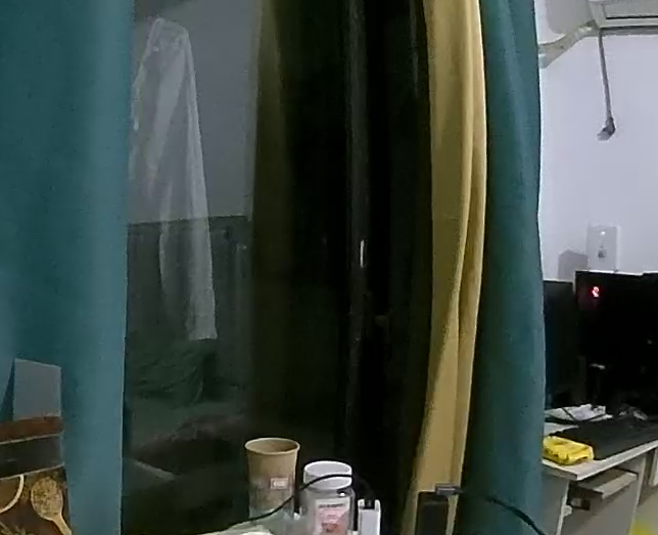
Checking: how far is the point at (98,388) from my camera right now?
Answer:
Roughly 617 mm from the viewpoint.
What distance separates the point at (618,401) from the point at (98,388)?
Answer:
roughly 1717 mm
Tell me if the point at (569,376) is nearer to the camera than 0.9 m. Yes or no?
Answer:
No.
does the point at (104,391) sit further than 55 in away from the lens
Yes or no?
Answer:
No.
